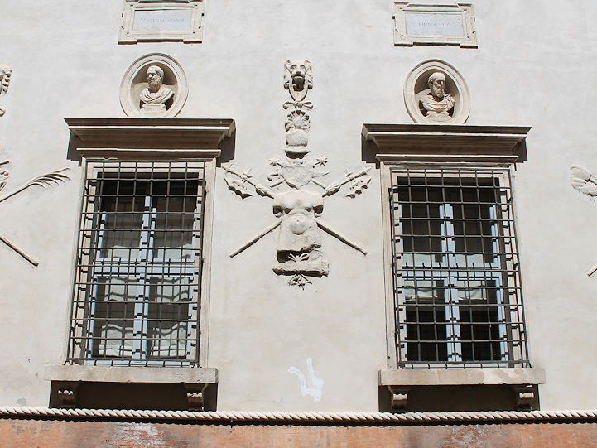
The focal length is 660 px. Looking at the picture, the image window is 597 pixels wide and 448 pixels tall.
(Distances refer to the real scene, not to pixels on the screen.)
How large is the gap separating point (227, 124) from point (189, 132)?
381 mm

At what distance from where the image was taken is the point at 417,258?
255 inches

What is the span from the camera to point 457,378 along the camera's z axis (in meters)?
5.76

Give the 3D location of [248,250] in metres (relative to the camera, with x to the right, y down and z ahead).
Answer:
(-0.47, 0.25, 6.29)

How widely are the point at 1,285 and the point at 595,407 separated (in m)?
5.63

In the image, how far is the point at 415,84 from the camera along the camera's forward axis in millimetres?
6782

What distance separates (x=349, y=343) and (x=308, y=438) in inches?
35.8

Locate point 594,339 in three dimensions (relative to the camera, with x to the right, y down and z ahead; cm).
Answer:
(276, 107, 618)

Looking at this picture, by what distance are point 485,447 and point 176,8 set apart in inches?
209

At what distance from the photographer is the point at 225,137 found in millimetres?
6578

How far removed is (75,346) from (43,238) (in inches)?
43.1

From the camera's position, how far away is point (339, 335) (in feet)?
19.9

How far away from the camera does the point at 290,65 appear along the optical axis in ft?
22.3

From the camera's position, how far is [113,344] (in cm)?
631

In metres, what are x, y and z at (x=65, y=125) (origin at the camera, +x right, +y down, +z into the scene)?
(-2.35, -0.99, 6.71)

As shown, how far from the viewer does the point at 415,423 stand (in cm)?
582

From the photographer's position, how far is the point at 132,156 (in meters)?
6.56

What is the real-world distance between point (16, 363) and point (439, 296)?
3.99m
